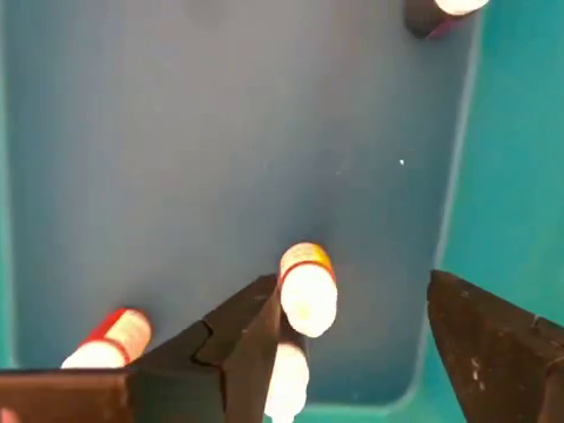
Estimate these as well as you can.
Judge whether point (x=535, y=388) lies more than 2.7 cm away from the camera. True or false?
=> true
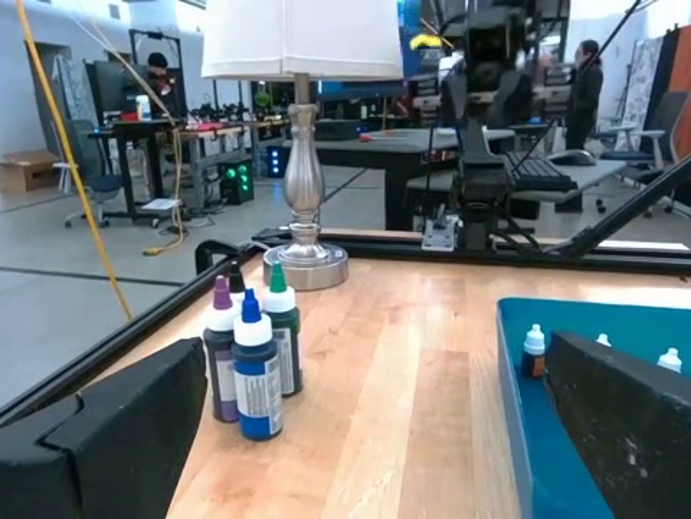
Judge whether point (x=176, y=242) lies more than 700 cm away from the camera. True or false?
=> false
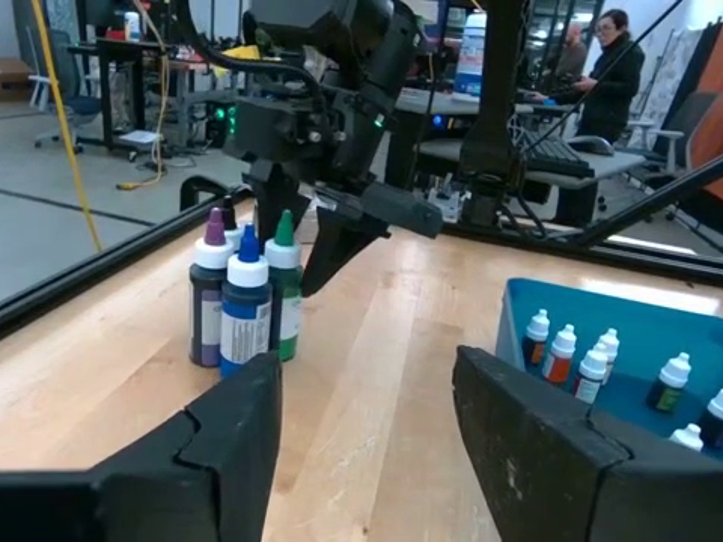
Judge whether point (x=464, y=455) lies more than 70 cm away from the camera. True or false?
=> false
